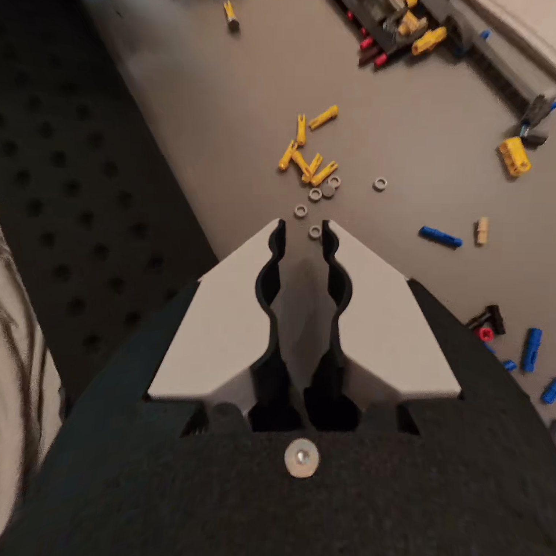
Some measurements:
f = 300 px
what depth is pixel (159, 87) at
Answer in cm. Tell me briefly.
Relative to the camera, pixel (159, 87) sits at a depth of 20.1cm.
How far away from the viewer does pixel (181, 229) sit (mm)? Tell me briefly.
From where the picture was taken, pixel (181, 229) is about 170mm away.
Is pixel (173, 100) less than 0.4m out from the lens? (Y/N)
Y
